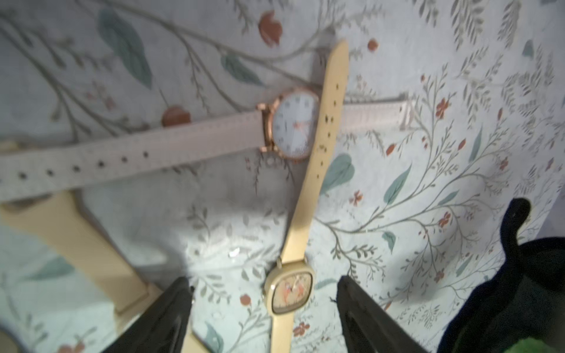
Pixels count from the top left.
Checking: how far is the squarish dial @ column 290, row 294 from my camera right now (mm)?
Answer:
Approx. 128 millimetres
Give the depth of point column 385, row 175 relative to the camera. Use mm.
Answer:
Approx. 142 millimetres
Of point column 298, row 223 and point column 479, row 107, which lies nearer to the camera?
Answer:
Point column 298, row 223
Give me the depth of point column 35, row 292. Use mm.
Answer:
Approx. 80 millimetres
